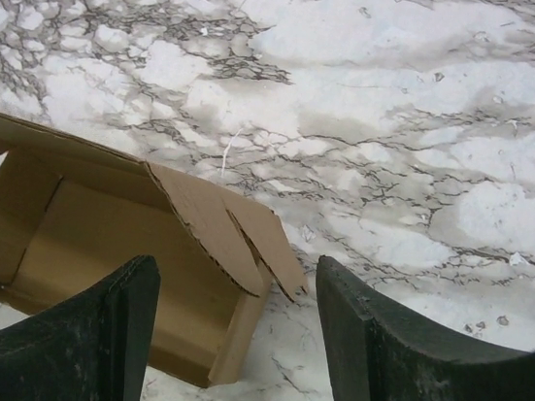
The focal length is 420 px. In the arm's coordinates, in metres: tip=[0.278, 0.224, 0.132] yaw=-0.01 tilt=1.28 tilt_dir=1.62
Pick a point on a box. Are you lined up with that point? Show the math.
Box: pixel (83, 207)
Going straight down, the gripper lands at: (276, 317)
Offset right in the picture ≈ -0.138 m
Offset up in the picture ≈ 0.081 m
Picture right, in the arm's axes = (cos(yaw), sin(yaw)) = (cos(-0.01), sin(-0.01)) = (1.000, -0.010)
Picture up, in the arm's axes = (-sin(yaw), cos(yaw)) = (0.010, 1.000)
Move = offset right × picture right + offset up × picture up = -0.138 × (1.000, -0.010) + 0.081 × (0.010, 1.000) = (-0.137, 0.082) m
Goal = tip + move = (0.278, 0.224) + (-0.137, 0.082) = (0.141, 0.306) m
Length of the move = √((-0.137)² + 0.082²) = 0.160 m
Lined up (within 0.02 m)? 0.160 ≥ 0.02, so no
